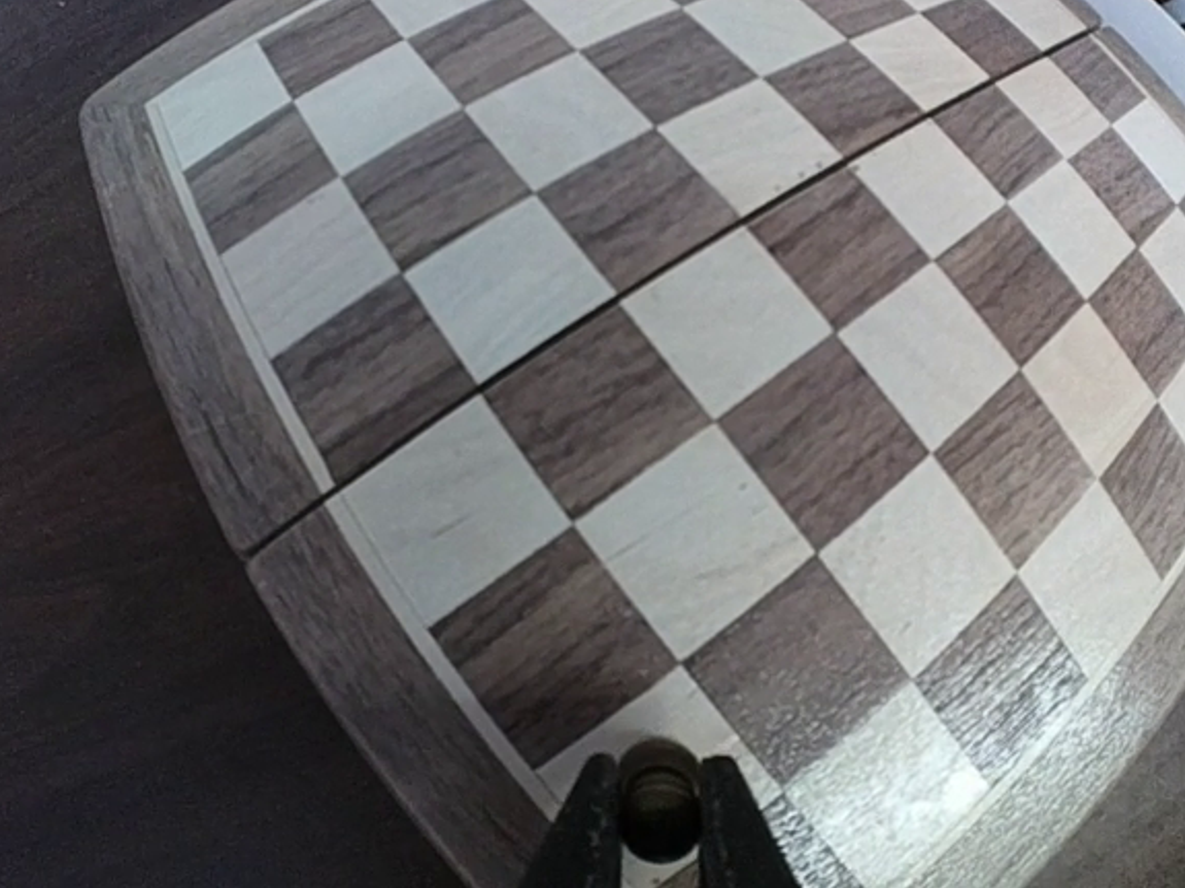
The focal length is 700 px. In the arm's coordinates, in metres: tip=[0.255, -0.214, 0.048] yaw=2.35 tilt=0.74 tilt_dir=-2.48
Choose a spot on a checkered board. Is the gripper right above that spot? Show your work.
Checkered board: pixel (817, 349)
Where the gripper would land: (663, 786)
Error right in the picture ≈ 0.030 m
Error up in the picture ≈ 0.076 m
Picture right, in the arm's axes = (cos(yaw), sin(yaw)) = (cos(2.35), sin(2.35)) = (-0.703, 0.711)
Picture up, in the arm's axes = (-sin(yaw), cos(yaw)) = (-0.711, -0.703)
Move = error right × picture right + error up × picture up = 0.030 × (-0.703, 0.711) + 0.076 × (-0.711, -0.703) = (-0.075, -0.032) m
Goal = tip + move = (0.255, -0.214) + (-0.075, -0.032) = (0.180, -0.246) m
Distance to move = √((-0.075)² + (-0.032)²) = 0.082 m
Lined up (within 0.02 m)? 0.082 ≥ 0.02, so no
